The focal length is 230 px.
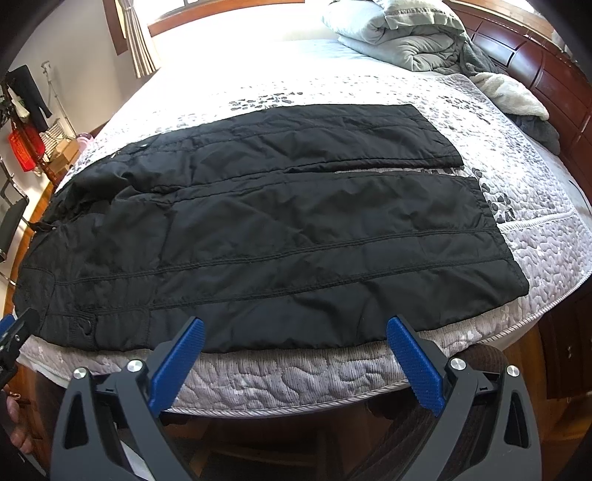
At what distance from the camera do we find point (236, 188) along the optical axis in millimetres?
258

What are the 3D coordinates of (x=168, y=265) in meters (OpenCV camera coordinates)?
(-0.131, 0.013, 0.210)

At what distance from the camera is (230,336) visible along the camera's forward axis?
0.178 m

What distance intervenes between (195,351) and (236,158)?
0.263m

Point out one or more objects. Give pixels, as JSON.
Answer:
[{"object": "headboard", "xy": [536, 63]}]

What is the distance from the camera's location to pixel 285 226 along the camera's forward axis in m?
0.231

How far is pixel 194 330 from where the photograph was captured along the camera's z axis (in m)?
0.097

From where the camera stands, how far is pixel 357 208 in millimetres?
239

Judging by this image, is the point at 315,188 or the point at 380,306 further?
the point at 315,188

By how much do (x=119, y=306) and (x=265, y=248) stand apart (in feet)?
0.574

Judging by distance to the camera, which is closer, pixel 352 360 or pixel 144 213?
pixel 352 360

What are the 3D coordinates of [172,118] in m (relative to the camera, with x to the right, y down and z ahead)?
(-0.284, -0.309, 0.407)

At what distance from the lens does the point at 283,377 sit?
0.173m

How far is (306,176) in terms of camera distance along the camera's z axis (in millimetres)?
268

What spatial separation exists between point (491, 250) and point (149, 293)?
38.6cm

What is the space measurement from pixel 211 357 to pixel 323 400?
103 millimetres

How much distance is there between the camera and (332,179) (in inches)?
10.35

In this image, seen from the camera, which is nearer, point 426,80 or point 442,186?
point 442,186
